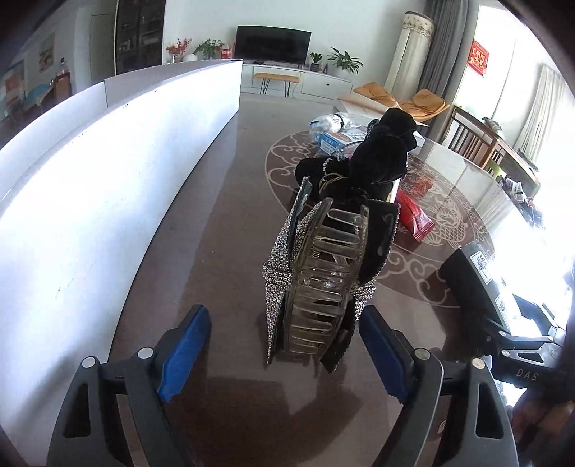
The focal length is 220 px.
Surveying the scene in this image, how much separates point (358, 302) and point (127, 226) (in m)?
0.126

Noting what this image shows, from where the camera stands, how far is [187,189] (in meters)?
0.183

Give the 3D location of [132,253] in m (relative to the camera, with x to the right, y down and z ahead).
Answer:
(-0.091, 0.002, 0.112)

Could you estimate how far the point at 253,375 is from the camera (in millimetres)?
103

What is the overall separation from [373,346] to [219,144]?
0.852 ft

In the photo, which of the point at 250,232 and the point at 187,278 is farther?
the point at 250,232

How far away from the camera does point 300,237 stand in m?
0.092

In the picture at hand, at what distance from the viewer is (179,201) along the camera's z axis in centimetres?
17.2

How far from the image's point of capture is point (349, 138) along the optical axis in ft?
0.752

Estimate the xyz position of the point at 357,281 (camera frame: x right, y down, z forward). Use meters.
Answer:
(0.033, 0.014, 0.092)

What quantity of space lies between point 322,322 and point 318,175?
0.423 feet

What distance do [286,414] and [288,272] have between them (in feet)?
0.246

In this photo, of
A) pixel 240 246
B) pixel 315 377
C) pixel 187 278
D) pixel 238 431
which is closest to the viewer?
pixel 238 431

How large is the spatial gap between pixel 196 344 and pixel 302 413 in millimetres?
66

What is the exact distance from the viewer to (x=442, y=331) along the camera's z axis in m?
0.130

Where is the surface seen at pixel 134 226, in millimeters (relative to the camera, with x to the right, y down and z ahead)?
(-87, -14, 110)

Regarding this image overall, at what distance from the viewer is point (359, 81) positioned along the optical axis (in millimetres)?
2048

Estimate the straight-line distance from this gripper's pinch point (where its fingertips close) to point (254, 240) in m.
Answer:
0.053

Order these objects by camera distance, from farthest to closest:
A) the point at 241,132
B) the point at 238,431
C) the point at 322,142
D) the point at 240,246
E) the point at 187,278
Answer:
1. the point at 241,132
2. the point at 322,142
3. the point at 240,246
4. the point at 187,278
5. the point at 238,431

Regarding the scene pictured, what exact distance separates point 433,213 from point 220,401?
0.939 ft

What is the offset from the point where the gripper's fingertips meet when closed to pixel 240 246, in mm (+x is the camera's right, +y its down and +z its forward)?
(-28, -37, 22)

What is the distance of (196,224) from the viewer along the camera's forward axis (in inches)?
6.29

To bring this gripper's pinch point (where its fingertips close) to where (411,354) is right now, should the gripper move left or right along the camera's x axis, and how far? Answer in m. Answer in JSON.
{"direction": "right", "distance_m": 0.052}

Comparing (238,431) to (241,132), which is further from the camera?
(241,132)

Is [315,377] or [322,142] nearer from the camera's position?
[315,377]

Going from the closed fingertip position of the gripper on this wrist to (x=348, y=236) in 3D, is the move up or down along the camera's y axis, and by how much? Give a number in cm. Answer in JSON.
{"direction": "up", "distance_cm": 4.0}

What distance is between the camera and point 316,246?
87 mm
